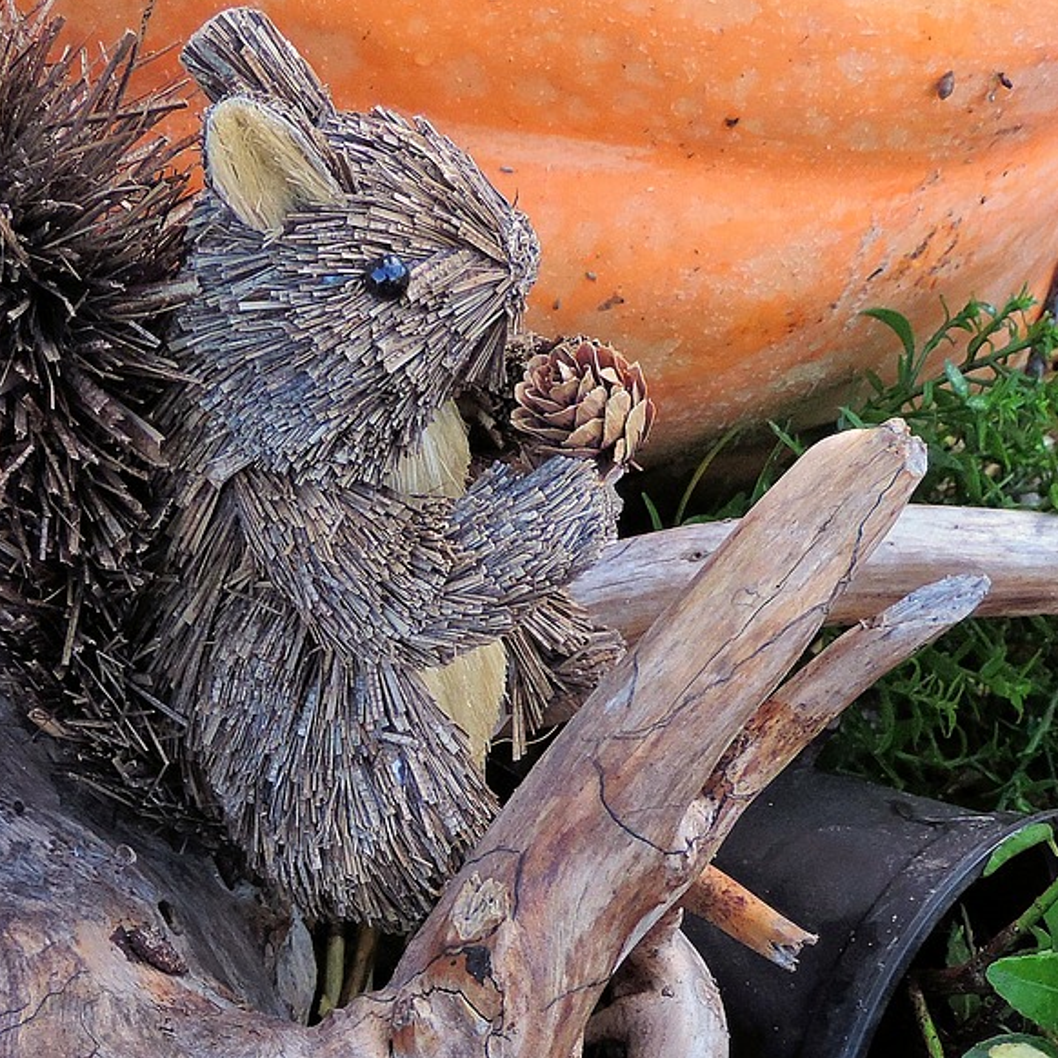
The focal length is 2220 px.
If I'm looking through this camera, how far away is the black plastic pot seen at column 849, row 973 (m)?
About 0.504m.
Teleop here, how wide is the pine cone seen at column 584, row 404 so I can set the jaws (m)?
About 0.029m.
